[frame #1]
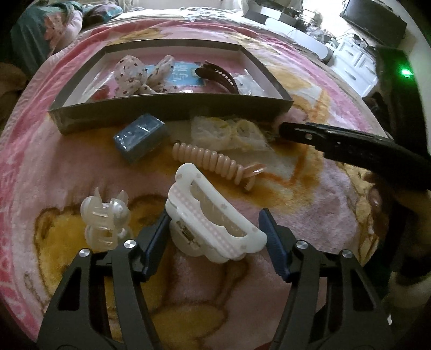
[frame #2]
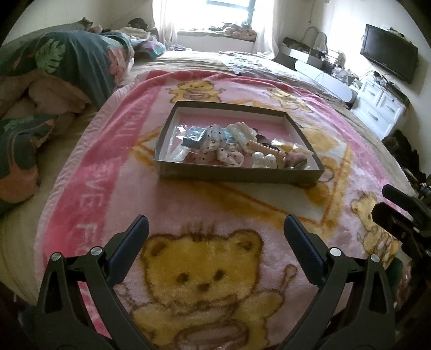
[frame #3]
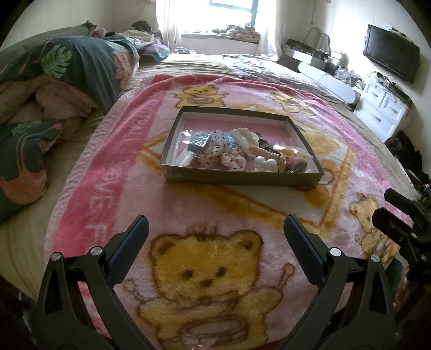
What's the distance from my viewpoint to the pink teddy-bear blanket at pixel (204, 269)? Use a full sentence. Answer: The depth at the pink teddy-bear blanket at pixel (204, 269) is 18.1cm.
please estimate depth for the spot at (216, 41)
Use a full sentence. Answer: The picture puts the spot at (216, 41) at a depth of 212.3cm.
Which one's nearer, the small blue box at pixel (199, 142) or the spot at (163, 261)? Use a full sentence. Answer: Of the two, the small blue box at pixel (199, 142) and the spot at (163, 261), the one nearest the camera is the spot at (163, 261).
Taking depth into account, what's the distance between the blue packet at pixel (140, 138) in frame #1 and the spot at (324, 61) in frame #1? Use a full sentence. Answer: The real-world distance between the blue packet at pixel (140, 138) in frame #1 and the spot at (324, 61) in frame #1 is approximately 190.0cm.
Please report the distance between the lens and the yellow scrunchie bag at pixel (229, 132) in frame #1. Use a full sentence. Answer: The yellow scrunchie bag at pixel (229, 132) in frame #1 appears at a camera distance of 16.6cm.
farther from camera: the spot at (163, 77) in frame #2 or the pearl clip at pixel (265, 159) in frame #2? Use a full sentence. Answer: As for the spot at (163, 77) in frame #2 and the pearl clip at pixel (265, 159) in frame #2, the farther away is the spot at (163, 77) in frame #2.
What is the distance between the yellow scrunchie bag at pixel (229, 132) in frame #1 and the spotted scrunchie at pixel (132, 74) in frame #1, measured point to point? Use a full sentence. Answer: Taking depth into account, the yellow scrunchie bag at pixel (229, 132) in frame #1 and the spotted scrunchie at pixel (132, 74) in frame #1 are 14.4cm apart.
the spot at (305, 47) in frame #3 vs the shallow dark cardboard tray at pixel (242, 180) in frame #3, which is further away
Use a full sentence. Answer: In terms of distance to the camera, between the spot at (305, 47) in frame #3 and the shallow dark cardboard tray at pixel (242, 180) in frame #3 the larger belongs to the spot at (305, 47) in frame #3.
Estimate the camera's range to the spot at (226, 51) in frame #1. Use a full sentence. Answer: The distance between the lens and the spot at (226, 51) in frame #1 is 29.2cm.
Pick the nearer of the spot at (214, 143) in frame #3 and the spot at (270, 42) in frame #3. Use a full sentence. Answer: Measured from the camera, the closer of the spot at (214, 143) in frame #3 and the spot at (270, 42) in frame #3 is the spot at (214, 143) in frame #3.
